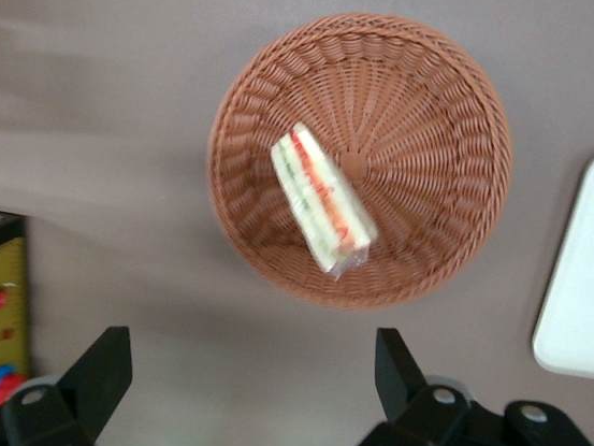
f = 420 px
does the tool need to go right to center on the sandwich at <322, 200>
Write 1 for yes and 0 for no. 1
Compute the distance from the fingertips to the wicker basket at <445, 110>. 34.4 cm
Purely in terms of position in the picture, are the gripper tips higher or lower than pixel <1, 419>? higher
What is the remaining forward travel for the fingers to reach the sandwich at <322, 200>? 21.5 cm
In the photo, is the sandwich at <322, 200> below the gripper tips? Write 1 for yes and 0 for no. 0
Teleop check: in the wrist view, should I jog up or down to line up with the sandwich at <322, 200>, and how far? up 1.7 cm
